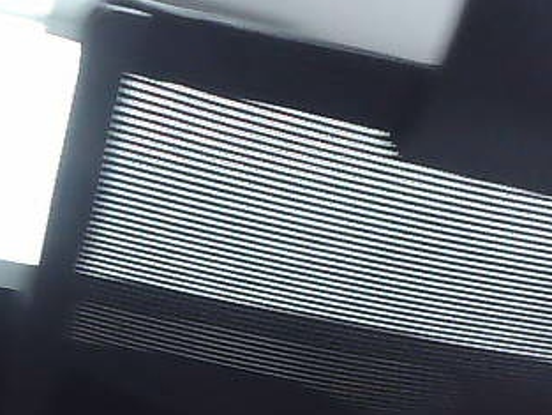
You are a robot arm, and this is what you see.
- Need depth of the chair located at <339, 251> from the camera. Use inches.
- I'd estimate 19.3 in.
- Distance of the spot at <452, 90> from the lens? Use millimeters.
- About 400 mm.
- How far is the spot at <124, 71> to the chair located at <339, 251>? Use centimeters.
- ~17.1 cm
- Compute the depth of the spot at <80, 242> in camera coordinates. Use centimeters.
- 46.0 cm.
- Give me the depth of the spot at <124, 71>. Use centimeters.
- The camera is 40.5 cm from the spot at <124, 71>.
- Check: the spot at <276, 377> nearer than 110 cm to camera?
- Yep
